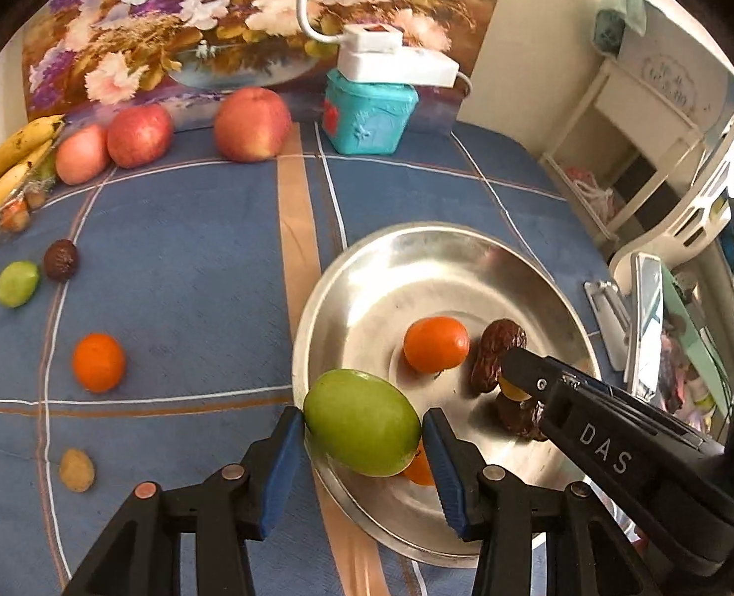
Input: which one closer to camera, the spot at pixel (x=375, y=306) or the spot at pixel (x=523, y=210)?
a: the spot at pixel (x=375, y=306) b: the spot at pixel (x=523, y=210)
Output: a
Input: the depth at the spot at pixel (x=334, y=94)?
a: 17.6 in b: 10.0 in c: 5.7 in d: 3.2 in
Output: b
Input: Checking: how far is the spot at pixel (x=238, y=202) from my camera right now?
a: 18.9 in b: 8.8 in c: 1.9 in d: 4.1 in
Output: b
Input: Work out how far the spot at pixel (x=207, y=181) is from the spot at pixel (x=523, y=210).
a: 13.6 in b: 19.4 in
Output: a
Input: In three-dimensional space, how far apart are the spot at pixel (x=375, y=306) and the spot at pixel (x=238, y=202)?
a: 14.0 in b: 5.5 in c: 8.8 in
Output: b
